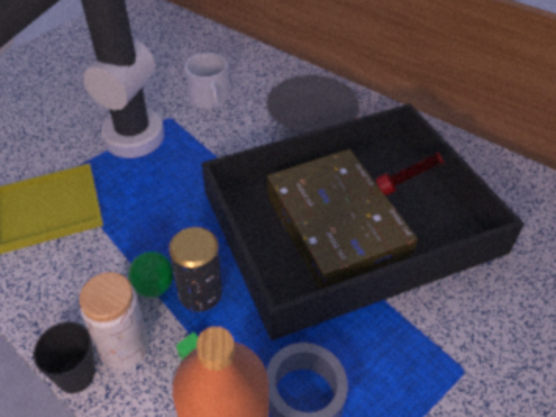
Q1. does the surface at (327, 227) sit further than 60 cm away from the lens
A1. yes

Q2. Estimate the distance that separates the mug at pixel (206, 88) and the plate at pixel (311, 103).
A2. The distance of the mug at pixel (206, 88) from the plate at pixel (311, 103) is about 21.6 cm.

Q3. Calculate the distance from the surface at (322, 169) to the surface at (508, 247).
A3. Measured in 3D, the distance from the surface at (322, 169) to the surface at (508, 247) is 30.3 cm.

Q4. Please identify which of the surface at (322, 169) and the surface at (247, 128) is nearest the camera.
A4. Out of the surface at (322, 169) and the surface at (247, 128), closest to the camera is the surface at (322, 169).

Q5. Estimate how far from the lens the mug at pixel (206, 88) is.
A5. Measured from the camera, the mug at pixel (206, 88) is 110.3 cm away.

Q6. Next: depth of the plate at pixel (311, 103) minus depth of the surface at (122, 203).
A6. From the viewpoint, the plate at pixel (311, 103) is farther than the surface at (122, 203) by approximately 17.6 cm.

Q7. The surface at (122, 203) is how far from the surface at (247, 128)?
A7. In the real scene, the surface at (247, 128) and the surface at (122, 203) are separated by 28.9 cm, point to point.

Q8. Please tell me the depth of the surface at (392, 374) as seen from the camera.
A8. The depth of the surface at (392, 374) is 79.4 cm.

